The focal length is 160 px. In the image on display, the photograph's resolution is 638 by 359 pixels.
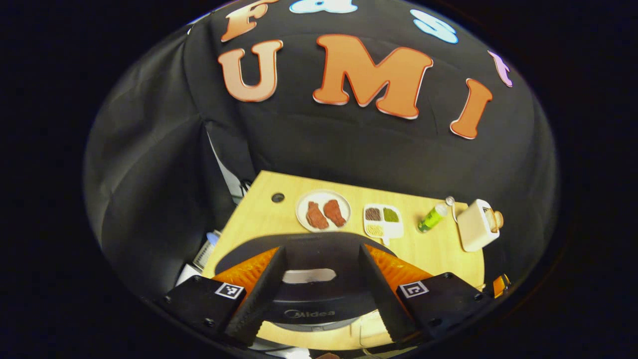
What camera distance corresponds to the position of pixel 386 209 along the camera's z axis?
59.8 cm

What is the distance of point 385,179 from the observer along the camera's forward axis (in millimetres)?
664

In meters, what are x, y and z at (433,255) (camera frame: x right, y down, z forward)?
(0.422, 0.309, 0.416)

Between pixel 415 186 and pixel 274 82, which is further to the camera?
pixel 415 186

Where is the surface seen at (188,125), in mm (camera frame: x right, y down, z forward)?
(-671, -323, 564)

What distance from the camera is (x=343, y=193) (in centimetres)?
67.3

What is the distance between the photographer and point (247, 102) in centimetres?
58.8

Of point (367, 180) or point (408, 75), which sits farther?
point (367, 180)

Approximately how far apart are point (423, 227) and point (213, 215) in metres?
1.231

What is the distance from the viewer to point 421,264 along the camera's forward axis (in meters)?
0.396

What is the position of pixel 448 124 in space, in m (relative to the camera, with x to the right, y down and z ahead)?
(0.458, -0.226, 0.388)

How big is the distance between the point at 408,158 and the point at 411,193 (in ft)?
0.780

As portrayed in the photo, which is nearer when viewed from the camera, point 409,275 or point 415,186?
point 409,275

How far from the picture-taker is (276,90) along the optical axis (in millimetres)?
509

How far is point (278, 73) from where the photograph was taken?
44.4 cm

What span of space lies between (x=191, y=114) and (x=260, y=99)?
1.389ft

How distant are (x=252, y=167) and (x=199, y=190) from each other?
0.415 meters

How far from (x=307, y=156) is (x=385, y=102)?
420 mm

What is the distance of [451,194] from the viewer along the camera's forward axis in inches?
23.67

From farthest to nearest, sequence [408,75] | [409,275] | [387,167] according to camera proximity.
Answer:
[387,167] > [408,75] > [409,275]

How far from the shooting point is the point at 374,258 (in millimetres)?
115

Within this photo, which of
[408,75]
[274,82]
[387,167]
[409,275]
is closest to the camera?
[409,275]

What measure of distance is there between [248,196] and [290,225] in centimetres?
24.5
